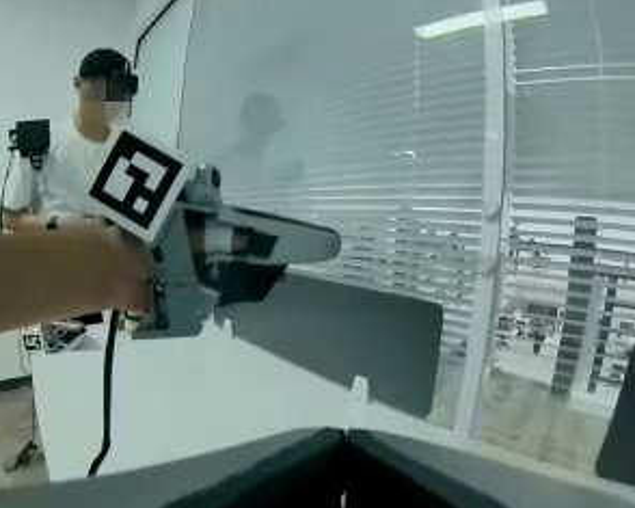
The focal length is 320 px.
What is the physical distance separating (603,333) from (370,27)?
2.495 ft

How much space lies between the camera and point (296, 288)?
0.802 meters

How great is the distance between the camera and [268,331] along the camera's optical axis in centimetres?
89.0

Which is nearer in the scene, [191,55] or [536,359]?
[536,359]

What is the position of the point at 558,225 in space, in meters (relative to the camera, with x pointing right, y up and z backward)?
(0.377, 0.048, -0.436)

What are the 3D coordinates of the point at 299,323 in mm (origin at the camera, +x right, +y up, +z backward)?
(-47, -173, -804)

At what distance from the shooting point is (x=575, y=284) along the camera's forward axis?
16.42 inches

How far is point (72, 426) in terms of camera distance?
51.3 centimetres

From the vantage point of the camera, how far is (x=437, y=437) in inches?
20.92

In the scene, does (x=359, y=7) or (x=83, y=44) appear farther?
(x=83, y=44)

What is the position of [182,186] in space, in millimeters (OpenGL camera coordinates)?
(-87, 43, -202)

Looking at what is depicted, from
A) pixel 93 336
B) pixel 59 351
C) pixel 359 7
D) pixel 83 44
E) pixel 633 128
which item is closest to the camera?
pixel 633 128

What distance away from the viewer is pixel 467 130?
1.718 feet

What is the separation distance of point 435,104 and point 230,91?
74.9 cm

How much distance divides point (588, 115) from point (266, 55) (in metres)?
0.856

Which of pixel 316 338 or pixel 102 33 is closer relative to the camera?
pixel 316 338

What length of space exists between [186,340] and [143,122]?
1380mm

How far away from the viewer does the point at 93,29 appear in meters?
1.856

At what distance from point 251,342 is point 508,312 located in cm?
71.8

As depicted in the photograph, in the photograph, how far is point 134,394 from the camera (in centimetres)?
65.8

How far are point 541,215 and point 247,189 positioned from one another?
778 millimetres

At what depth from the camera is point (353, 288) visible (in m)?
0.682

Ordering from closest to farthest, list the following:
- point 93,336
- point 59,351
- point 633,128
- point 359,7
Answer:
point 633,128 < point 359,7 < point 59,351 < point 93,336
